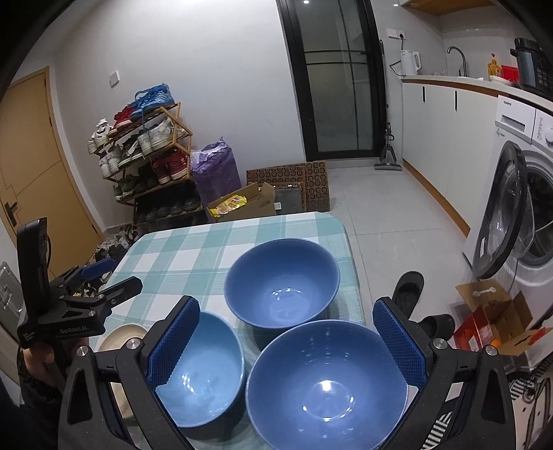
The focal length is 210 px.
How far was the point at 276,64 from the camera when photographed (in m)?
0.857

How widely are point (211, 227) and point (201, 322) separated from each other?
14.54 inches

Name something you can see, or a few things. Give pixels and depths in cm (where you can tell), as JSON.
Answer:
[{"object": "plate", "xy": [119, 338], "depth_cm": 29.7}, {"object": "box", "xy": [491, 318]}]

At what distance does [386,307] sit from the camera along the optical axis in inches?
3.66

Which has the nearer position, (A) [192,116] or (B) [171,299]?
(B) [171,299]

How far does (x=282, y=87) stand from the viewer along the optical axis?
0.945 meters

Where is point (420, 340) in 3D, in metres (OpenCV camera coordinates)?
(0.054, 0.041, 0.066)

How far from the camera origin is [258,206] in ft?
3.348

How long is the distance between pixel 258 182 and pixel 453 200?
126.6cm

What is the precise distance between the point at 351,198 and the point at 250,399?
4.700 feet

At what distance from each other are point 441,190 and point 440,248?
20.03 inches

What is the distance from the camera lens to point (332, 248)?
452 mm

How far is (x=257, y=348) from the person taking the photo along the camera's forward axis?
301mm

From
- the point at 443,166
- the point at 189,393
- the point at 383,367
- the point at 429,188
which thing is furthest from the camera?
the point at 429,188

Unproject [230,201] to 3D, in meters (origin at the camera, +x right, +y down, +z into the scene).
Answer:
(-0.280, -0.191, 1.035)

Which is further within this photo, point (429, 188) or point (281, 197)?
point (429, 188)

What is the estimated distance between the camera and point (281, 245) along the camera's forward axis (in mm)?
367

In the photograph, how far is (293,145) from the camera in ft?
3.858
